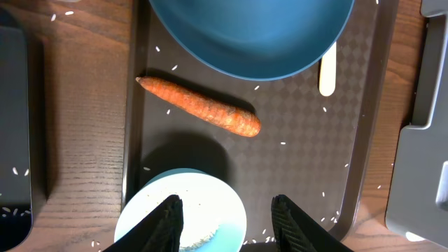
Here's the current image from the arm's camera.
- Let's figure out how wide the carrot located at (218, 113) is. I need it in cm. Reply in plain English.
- In reality, the carrot located at (218, 113) is 2.1 cm wide.
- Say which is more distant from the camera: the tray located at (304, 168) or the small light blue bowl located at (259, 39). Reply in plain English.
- Comparing how far the tray located at (304, 168) and the small light blue bowl located at (259, 39) are from the camera, the farther is the tray.
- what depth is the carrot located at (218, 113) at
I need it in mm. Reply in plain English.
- From where the picture was taken, the carrot located at (218, 113) is about 222 mm away.
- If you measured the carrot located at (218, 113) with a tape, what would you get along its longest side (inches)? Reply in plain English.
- The actual length of the carrot located at (218, 113) is close to 4.9 in.
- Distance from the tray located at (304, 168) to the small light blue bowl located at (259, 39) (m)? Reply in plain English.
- As the crow flies, the small light blue bowl located at (259, 39) to the tray located at (304, 168) is 0.167 m.
